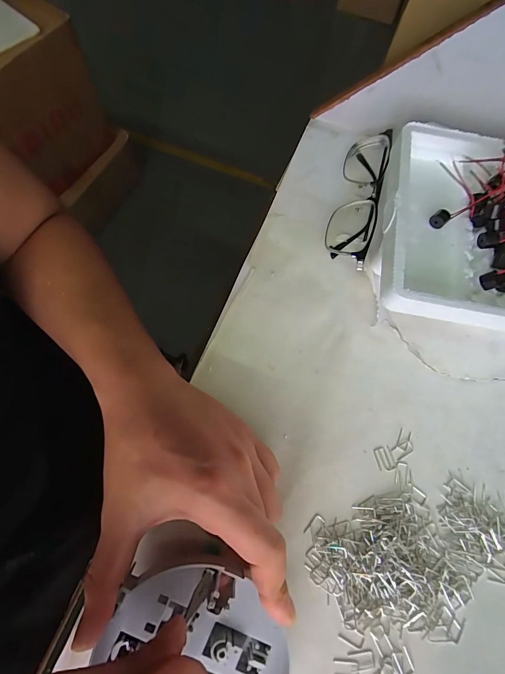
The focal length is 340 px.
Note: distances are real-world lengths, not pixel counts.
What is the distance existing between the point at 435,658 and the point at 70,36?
1.13m

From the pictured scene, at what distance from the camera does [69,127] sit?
43.21 inches

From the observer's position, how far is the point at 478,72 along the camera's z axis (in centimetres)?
28.8

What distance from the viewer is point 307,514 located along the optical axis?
0.768 feet

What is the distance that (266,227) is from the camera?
308 mm

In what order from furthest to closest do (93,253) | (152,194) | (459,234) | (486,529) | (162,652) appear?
(152,194)
(93,253)
(459,234)
(486,529)
(162,652)

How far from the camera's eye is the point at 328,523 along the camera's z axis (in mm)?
233

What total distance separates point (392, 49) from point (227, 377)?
0.40 m

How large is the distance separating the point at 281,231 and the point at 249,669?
0.31 m

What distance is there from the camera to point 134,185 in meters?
1.21

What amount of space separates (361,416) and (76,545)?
0.962 ft

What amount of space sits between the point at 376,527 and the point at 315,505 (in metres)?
0.04

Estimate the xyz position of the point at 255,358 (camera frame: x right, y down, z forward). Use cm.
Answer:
(0.2, 1.7, 27.0)

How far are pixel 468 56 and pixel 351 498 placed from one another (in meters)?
0.36

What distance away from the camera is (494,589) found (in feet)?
0.73

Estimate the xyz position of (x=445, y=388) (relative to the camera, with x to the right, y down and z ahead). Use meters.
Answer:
(0.153, 0.040, 0.268)

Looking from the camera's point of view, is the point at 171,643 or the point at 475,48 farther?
the point at 475,48

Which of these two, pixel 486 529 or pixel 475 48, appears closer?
pixel 486 529

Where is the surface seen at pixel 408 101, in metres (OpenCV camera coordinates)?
(0.148, -0.222, 0.319)

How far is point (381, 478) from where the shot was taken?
0.24 metres

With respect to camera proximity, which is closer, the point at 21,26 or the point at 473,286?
the point at 473,286

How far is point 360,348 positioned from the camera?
0.909 feet

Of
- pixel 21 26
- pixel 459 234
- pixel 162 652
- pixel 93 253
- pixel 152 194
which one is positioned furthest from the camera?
pixel 152 194
